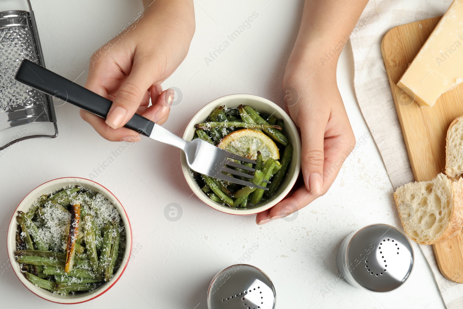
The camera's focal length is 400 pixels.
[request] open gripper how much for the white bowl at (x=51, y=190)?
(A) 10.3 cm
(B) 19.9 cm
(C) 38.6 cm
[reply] A
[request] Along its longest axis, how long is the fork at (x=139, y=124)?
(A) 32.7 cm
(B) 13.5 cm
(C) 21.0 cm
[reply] C
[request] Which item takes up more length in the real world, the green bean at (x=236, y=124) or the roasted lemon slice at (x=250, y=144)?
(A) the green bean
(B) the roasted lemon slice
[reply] A
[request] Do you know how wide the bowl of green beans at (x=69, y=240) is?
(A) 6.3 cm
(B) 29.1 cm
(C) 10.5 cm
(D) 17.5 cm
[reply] C
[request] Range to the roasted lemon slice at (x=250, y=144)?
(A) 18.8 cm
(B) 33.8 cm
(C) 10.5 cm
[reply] B
